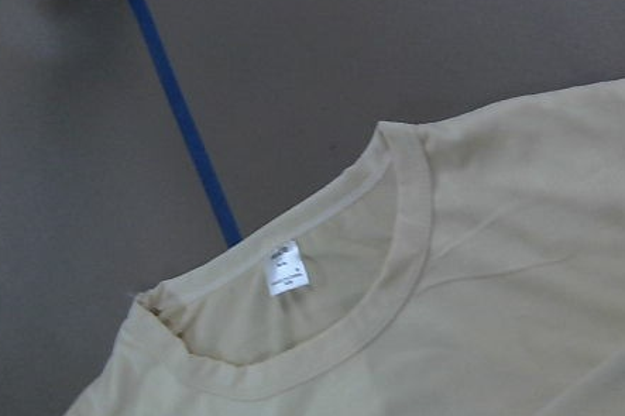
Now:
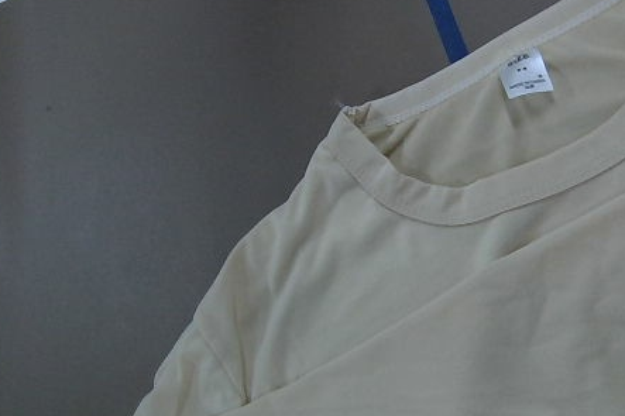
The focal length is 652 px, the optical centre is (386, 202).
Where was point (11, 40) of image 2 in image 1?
out of view
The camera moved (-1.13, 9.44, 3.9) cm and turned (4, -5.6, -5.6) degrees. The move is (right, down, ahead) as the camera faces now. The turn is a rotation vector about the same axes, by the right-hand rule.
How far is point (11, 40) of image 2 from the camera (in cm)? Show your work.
Same point in image 1: out of view, so can't triangulate
Estimated depth ≈ 49.4 cm
